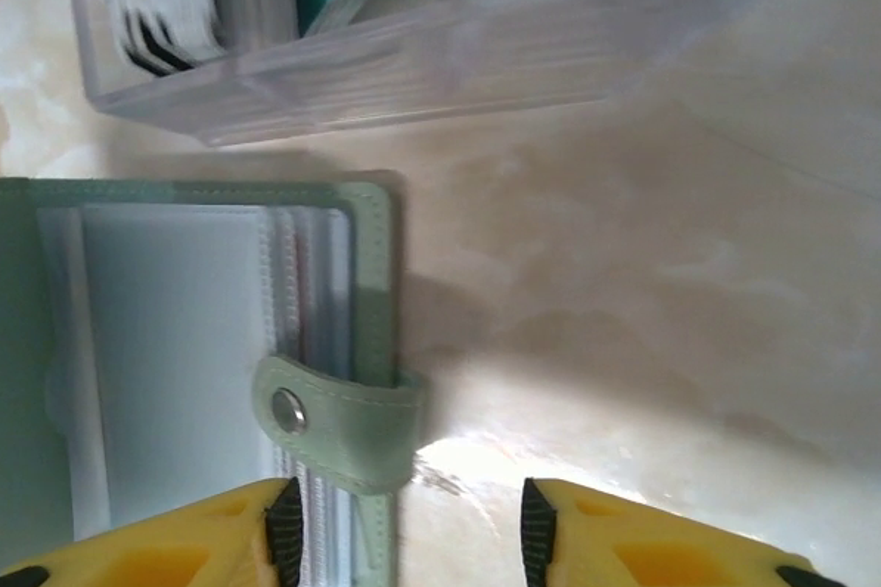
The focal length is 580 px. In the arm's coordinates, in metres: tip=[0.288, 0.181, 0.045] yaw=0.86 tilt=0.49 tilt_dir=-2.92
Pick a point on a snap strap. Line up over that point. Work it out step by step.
Snap strap: pixel (331, 429)
Spot straight below the gripper: (476, 424)
Offset right in the image ≈ -0.023 m
Offset up in the image ≈ 0.004 m
Image right, in the arm's axes = (cos(yaw), sin(yaw)) = (cos(0.86), sin(0.86)) = (0.652, 0.758)
Image up, in the arm's axes = (-sin(yaw), cos(yaw)) = (-0.758, 0.652)
Move = offset right × image right + offset up × image up = -0.023 × (0.652, 0.758) + 0.004 × (-0.758, 0.652) = (-0.018, -0.015) m
Target = tip + move = (0.288, 0.181) + (-0.018, -0.015) = (0.270, 0.166) m
Distance to move = √((-0.018)² + (-0.015)²) = 0.023 m
Lined up already (within 0.02 m)? 0.023 ≥ 0.02, so no
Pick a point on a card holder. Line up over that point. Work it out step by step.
Card holder: pixel (188, 370)
Spot straight below the gripper: (476, 424)
Offset right in the image ≈ -0.064 m
Offset up in the image ≈ 0.010 m
Image right, in the arm's axes = (cos(yaw), sin(yaw)) = (cos(0.86), sin(0.86)) = (0.652, 0.758)
Image up, in the arm's axes = (-sin(yaw), cos(yaw)) = (-0.758, 0.652)
Move = offset right × image right + offset up × image up = -0.064 × (0.652, 0.758) + 0.010 × (-0.758, 0.652) = (-0.049, -0.042) m
Target = tip + move = (0.288, 0.181) + (-0.049, -0.042) = (0.239, 0.139) m
Distance to move = √((-0.049)² + (-0.042)²) = 0.065 m
Lined up already (within 0.02 m)? 0.065 ≥ 0.02, so no
